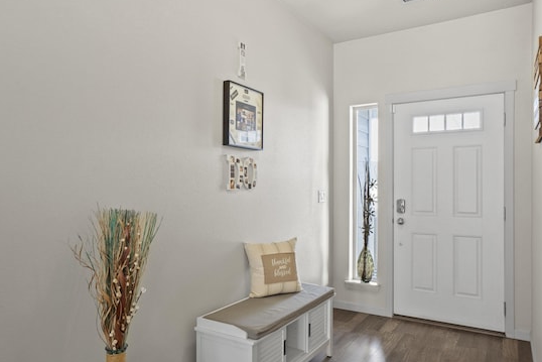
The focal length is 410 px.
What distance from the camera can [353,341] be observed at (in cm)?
330

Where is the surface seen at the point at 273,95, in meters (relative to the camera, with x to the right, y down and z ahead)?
(0.02, -0.67, 3.21)

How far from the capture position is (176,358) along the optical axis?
7.20 feet

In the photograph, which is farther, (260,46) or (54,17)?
(260,46)

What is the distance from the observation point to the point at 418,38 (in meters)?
3.90

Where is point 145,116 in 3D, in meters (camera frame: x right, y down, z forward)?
(-0.63, -0.32, 2.05)

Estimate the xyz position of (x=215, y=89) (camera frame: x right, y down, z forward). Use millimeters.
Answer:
(-349, -569, 2552)

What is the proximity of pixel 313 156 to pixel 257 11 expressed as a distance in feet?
4.60

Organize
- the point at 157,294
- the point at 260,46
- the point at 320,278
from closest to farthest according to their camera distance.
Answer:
the point at 157,294 < the point at 260,46 < the point at 320,278

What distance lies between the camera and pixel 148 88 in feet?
6.79

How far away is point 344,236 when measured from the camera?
422 centimetres

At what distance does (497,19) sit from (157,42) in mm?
2963

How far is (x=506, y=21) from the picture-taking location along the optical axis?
3545 mm

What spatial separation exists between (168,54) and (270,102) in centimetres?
112

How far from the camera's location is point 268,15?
3166 millimetres

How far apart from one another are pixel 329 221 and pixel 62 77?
3.03 metres

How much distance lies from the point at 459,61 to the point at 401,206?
1.39 metres

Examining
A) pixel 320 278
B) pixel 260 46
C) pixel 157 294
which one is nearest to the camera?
pixel 157 294

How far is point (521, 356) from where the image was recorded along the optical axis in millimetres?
3060

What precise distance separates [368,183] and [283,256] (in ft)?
5.80

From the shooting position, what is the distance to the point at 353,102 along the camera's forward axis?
13.8 ft

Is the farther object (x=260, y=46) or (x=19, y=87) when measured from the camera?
(x=260, y=46)

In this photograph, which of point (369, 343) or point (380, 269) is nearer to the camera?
point (369, 343)
